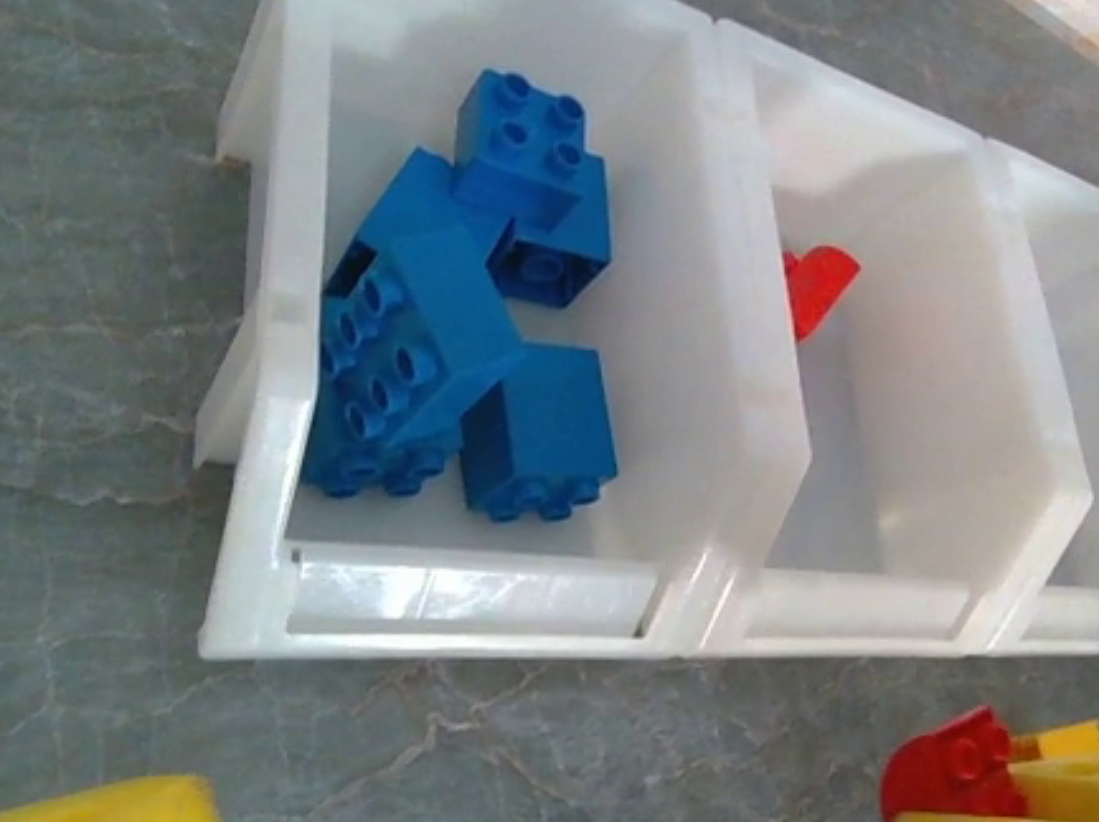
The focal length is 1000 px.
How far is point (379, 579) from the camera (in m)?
0.217
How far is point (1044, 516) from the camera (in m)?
0.314
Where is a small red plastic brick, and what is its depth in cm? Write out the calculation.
Location: (947, 769)
Endpoints: (886, 771), (1005, 762)
Size in the image = √((1005 - 886)² + (771 - 762)²) = 119 px
Actual size ≈ 3.0 cm
Depth = focal length · actual size / size in the image = 1000 · 3.0 / 119 = 25.2 cm
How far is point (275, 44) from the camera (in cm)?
21.4
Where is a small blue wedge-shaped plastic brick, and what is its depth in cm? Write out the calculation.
Location: (519, 135)
Endpoints: (506, 214), (549, 95)
Size in the image = √((549 - 506)² + (214 - 95)²) = 127 px
Actual size ≈ 3.6 cm
Depth = focal length · actual size / size in the image = 1000 · 3.6 / 127 = 28.3 cm
